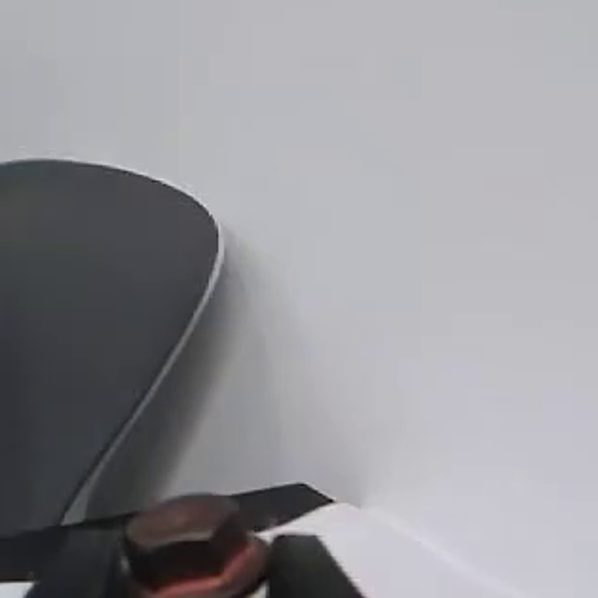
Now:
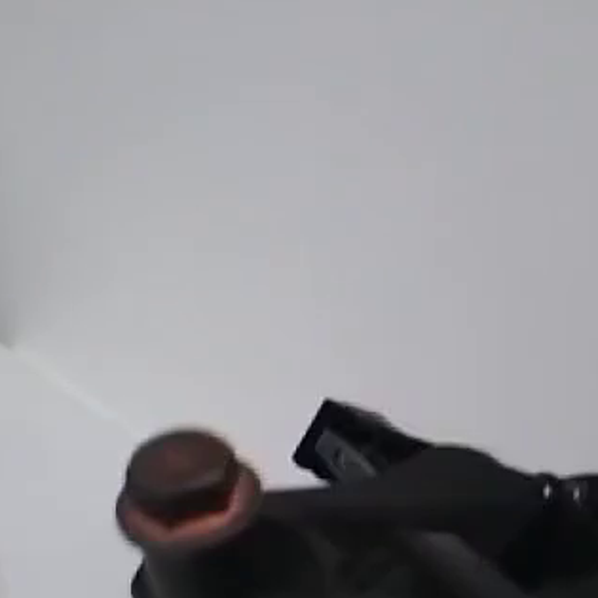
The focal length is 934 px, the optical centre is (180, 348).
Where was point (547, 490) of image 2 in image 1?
moved
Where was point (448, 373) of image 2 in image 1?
out of view
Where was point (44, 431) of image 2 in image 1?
[408, 596]
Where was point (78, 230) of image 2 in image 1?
[417, 385]
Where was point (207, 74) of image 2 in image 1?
[532, 213]
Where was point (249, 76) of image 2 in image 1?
[579, 207]
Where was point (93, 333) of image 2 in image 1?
[446, 487]
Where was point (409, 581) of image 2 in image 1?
on the gripper
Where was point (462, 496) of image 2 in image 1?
moved
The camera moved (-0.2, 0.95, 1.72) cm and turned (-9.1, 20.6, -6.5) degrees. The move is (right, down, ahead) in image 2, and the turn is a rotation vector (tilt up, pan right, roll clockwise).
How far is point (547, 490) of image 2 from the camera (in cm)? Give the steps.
Same point in image 1: it moved, so can't triangulate
Depth by eye ≈ 18.2 cm
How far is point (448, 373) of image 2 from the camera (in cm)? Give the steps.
Same point in image 1: out of view, so can't triangulate
Depth by eye ≈ 74.9 cm
